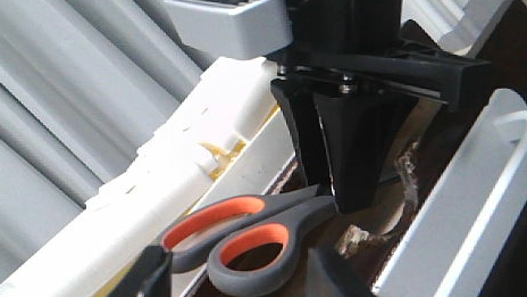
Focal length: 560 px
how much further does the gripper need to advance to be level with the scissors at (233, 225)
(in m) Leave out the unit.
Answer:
0.134
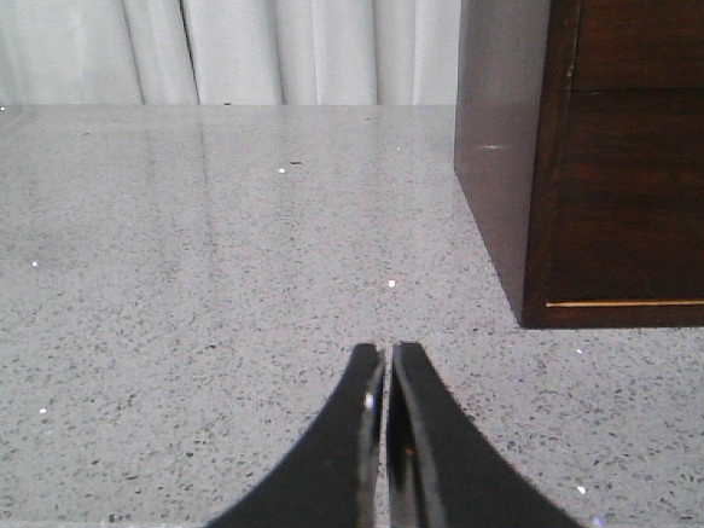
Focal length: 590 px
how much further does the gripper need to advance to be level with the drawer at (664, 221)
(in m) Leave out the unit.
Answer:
0.153
